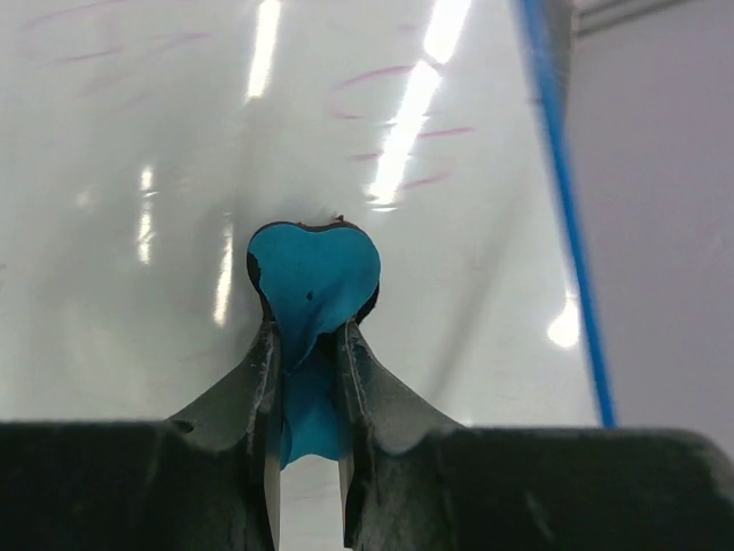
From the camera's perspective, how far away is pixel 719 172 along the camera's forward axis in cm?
51.0

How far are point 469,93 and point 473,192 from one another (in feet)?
0.088

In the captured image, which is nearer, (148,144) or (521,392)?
(148,144)

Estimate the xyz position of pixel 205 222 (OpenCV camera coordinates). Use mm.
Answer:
(-46, -15, 137)

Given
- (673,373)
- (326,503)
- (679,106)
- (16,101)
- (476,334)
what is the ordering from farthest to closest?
(679,106), (673,373), (326,503), (476,334), (16,101)

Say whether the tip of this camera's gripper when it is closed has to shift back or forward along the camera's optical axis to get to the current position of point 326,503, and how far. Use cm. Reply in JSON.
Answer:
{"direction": "forward", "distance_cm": 3.7}

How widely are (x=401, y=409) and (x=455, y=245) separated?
73mm

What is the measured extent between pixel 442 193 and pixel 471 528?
0.390ft

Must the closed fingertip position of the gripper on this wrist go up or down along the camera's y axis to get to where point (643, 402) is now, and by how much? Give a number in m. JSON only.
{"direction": "down", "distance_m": 0.102}

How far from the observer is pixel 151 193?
13.4cm

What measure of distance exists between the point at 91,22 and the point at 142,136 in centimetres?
3.0

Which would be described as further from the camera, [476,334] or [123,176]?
[476,334]

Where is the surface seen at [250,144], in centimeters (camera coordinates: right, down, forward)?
(-3.2, -3.6, 13.4)

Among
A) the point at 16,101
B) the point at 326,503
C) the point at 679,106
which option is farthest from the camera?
the point at 679,106

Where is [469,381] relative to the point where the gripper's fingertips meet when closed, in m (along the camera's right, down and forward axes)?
(0.050, 0.018, 0.019)

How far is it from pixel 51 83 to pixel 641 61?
0.641 meters

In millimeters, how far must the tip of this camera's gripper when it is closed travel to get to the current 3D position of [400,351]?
28

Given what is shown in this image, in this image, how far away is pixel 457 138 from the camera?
140 millimetres

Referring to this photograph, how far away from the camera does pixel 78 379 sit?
0.143 metres

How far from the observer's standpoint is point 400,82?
5.30 inches

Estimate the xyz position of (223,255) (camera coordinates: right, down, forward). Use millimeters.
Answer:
(-42, -6, 140)

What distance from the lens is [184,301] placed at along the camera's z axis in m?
0.142

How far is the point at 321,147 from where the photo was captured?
0.447 feet

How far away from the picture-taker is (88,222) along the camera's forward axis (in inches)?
5.24

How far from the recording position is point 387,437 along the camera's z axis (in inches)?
2.77

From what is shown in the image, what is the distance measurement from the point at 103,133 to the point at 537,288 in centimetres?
13.9

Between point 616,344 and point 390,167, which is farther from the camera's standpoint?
point 616,344
